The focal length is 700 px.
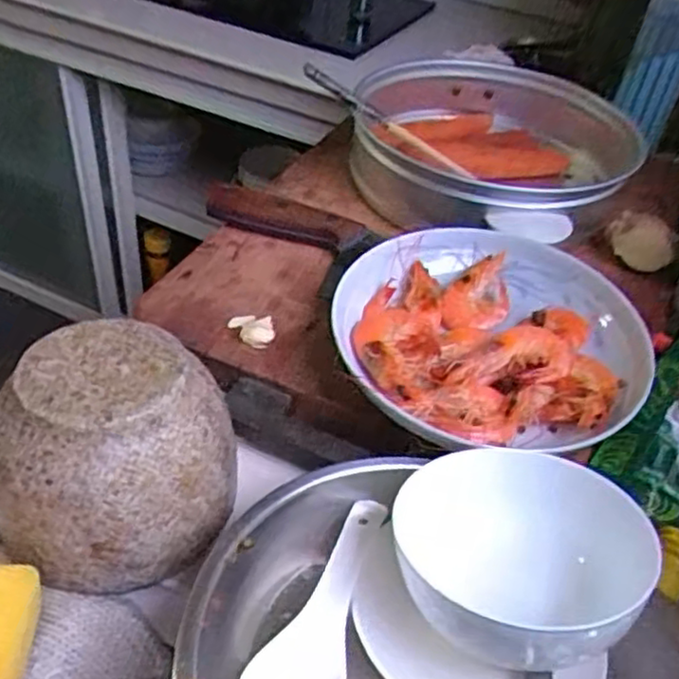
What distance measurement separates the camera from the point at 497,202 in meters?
0.522

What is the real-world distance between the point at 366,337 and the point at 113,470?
18.2cm

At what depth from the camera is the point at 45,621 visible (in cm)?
33.1

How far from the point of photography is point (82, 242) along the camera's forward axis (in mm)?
1524

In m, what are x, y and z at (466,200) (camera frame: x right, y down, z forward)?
(0.095, -0.104, 0.521)

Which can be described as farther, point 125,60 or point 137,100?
point 137,100

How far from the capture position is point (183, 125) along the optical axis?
1.202 meters

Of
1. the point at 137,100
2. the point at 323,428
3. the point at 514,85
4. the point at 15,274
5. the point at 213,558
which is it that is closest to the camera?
the point at 213,558

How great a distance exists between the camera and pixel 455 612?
0.913 feet

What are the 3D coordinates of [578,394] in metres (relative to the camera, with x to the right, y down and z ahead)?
(0.139, 0.032, 0.404)

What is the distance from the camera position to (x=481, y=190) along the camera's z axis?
0.516m

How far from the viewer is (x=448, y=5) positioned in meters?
1.172

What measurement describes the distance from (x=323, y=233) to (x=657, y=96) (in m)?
0.369

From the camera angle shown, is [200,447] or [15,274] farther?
[15,274]

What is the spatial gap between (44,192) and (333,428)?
133.4 centimetres

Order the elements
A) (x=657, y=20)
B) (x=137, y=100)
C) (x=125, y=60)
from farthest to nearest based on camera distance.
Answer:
1. (x=137, y=100)
2. (x=125, y=60)
3. (x=657, y=20)

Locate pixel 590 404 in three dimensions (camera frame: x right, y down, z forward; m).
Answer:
(0.144, 0.037, 0.399)

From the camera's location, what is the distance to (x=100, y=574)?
335 mm

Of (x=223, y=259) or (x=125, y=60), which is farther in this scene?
(x=125, y=60)

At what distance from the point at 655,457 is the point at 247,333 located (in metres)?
0.258

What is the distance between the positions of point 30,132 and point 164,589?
1354 mm

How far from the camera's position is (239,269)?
0.521 meters

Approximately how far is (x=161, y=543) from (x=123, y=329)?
109 mm
